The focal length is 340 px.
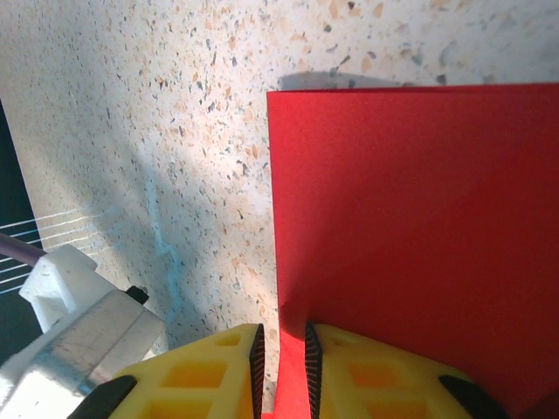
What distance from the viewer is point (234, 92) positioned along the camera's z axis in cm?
9.3

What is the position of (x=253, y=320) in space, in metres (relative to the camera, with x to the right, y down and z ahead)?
(-0.009, 0.037, 0.118)

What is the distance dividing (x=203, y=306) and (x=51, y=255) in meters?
0.06

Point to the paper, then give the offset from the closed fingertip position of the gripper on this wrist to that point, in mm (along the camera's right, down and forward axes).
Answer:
(410, 227), offset (22, -32, -33)

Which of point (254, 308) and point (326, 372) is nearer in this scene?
point (326, 372)

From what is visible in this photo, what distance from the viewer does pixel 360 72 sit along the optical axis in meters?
0.07

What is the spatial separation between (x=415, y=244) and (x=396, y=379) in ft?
0.09

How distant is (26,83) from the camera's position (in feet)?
0.96

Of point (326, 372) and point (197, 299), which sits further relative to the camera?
point (197, 299)

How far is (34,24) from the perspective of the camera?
0.22m

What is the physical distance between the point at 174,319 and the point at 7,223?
484 mm

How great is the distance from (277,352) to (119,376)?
6.0cm

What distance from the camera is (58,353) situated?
88mm

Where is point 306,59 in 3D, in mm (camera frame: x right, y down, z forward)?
(5, -33, 73)

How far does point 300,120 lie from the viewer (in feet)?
0.24

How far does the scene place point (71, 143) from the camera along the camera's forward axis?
0.23m

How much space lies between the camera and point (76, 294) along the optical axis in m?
0.12
